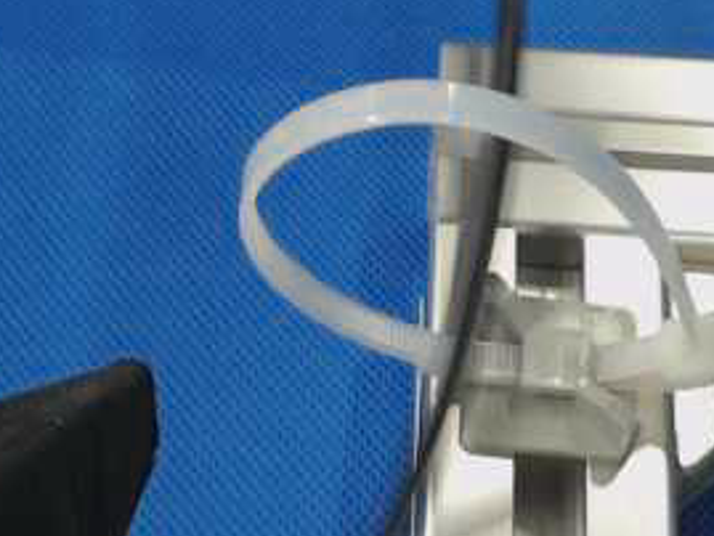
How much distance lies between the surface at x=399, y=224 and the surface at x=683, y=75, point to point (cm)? 4.6 cm
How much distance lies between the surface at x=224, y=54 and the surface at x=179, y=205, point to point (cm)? 2.8 cm
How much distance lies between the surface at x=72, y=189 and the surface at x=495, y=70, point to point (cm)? 6.4 cm
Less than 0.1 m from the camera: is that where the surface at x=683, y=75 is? nope
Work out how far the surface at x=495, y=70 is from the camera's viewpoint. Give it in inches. 8.7 in
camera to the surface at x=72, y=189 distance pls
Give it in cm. 24.5 cm
